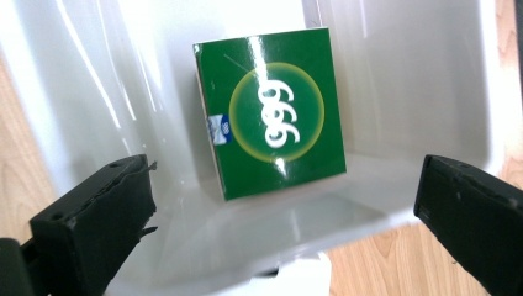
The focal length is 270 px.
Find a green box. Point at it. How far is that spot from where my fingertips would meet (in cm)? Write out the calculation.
Where the fingertips would meet: at (282, 163), depth ≈ 11.2 cm
Green box: at (265, 73), depth ≈ 14.8 cm
Ahead = object depth - fingertip depth = 14.8 - 11.2 = 3.6 cm
Right of the fingertips ≈ -0.6 cm
Down from the fingertips ≈ -4.8 cm
Total distance = √(ahead² + right² + down²) = √(3.6² + (-0.6)² + (-4.8)²) = 6.0 cm
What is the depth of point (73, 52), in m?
0.195
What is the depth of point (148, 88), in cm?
20.7
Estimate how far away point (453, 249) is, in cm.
7.5
